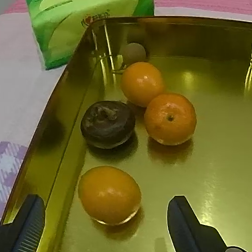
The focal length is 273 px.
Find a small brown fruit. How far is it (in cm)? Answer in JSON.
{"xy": [134, 51], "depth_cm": 25.9}
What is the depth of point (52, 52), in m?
0.279
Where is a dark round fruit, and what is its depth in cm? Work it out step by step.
Pixel: (107, 124)
Endpoints: (80, 125), (135, 125)
Size in the image = 135 - 80 = 55 px
True size ≈ 4.3 cm
Distance = focal length × true size / size in the image = 273 × 4.3 / 55 = 21.3 cm
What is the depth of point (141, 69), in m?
0.219
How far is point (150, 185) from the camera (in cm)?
19.2
